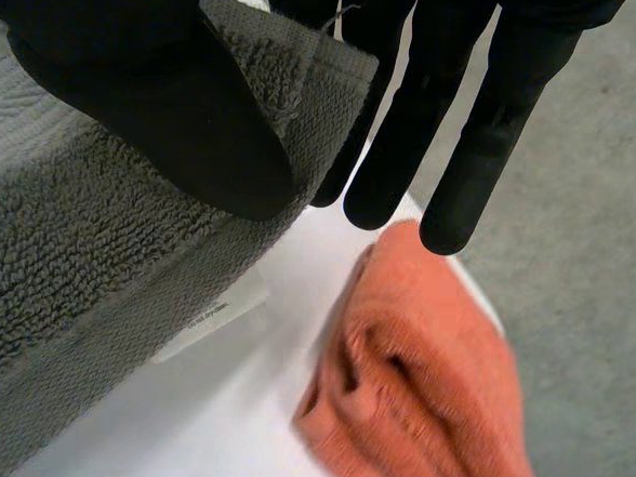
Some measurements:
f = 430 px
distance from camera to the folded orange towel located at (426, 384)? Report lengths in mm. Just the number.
208
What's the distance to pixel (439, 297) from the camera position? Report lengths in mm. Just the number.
288
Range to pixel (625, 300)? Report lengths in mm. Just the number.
529
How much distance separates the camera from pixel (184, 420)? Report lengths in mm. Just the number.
180
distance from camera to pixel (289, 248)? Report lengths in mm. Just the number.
303
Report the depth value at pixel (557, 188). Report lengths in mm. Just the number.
521
